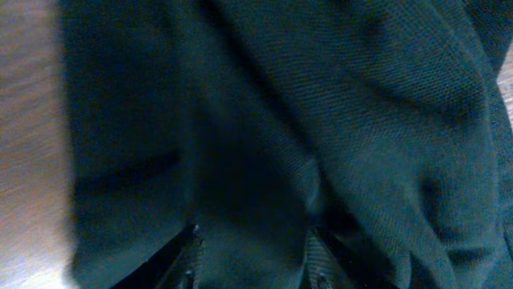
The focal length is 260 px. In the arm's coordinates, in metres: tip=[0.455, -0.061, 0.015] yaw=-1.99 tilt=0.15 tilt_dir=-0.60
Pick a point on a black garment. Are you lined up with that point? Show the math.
Black garment: at (273, 115)
Spot straight below the gripper: (252, 213)
Gap right in the picture ~ 0.007 m
Gap up in the picture ~ 0.044 m
Picture right, in the arm's axes = (cos(yaw), sin(yaw)) = (cos(-1.99), sin(-1.99)) = (-0.407, -0.913)
Picture up, in the arm's axes = (-sin(yaw), cos(yaw)) = (0.913, -0.407)
Move = gap right * picture right + gap up * picture up = 0.007 * (-0.407, -0.913) + 0.044 * (0.913, -0.407) = (0.037, -0.024) m
New position = tip + move = (0.455, -0.061) + (0.037, -0.024) = (0.492, -0.085) m
Distance to move = sqrt(0.037**2 + (-0.024)**2) = 0.044 m
Lined up (within 0.02 m)? 0.044 >= 0.02, so no
